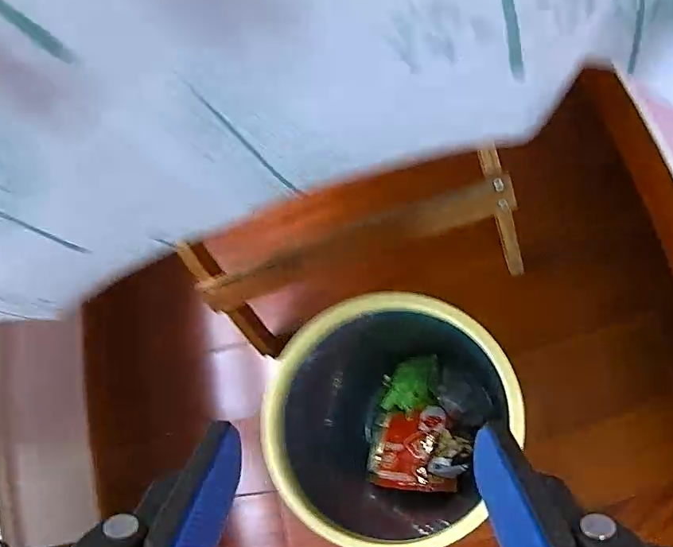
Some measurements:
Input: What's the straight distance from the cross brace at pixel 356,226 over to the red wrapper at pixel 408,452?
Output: ~0.291 meters
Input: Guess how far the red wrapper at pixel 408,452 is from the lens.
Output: Around 0.583 meters.
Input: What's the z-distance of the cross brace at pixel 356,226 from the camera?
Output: It's 0.568 meters away.
